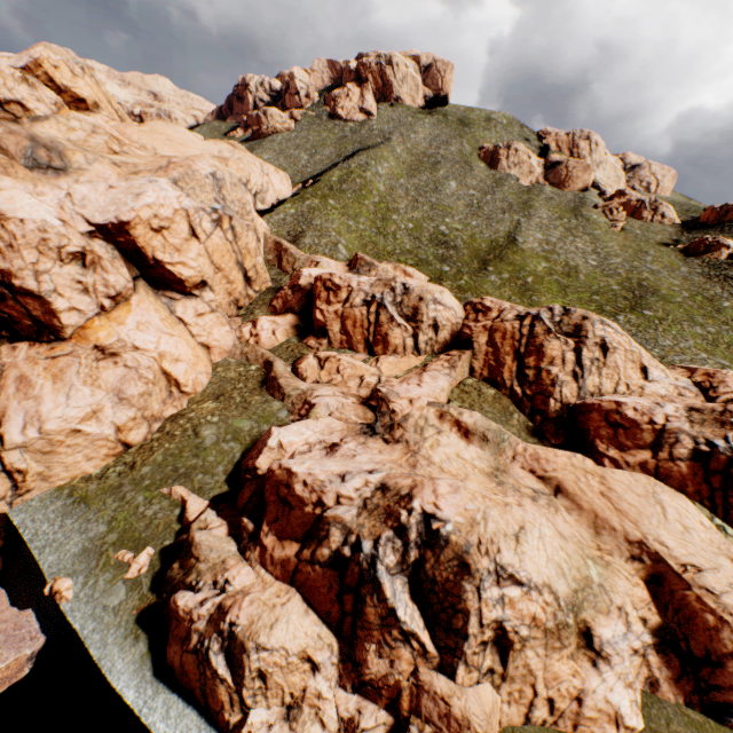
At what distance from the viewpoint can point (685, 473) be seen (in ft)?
83.8

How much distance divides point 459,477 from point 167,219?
34.3 m

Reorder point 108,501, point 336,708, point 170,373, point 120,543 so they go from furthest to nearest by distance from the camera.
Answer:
point 170,373 > point 108,501 > point 120,543 > point 336,708

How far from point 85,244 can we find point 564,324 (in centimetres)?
4418

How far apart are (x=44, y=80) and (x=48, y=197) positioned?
24.1m

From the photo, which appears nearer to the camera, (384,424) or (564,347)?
(384,424)

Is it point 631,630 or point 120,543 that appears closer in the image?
point 631,630

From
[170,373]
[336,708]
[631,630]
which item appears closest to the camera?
[336,708]

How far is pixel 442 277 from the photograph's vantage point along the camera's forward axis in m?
54.0

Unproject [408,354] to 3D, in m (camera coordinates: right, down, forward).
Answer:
(4.49, -1.29, 39.41)

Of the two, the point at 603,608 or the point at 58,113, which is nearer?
the point at 603,608

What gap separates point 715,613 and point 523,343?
23.1 meters

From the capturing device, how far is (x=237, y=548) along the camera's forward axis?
21750mm

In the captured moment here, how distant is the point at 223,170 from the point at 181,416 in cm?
2911

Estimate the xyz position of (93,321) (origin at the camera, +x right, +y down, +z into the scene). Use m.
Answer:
(-23.61, -3.91, 31.67)

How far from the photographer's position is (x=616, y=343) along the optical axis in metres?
34.6

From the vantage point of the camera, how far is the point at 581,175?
75938 mm

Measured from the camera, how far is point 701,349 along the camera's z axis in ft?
136

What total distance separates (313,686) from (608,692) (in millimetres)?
13733

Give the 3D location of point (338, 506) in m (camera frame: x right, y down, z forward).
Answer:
(-1.55, 7.75, 20.25)

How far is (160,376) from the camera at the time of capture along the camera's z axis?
32.4 metres

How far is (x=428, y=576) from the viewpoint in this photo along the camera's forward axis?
17.5 meters

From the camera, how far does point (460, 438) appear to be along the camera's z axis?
29.4 metres
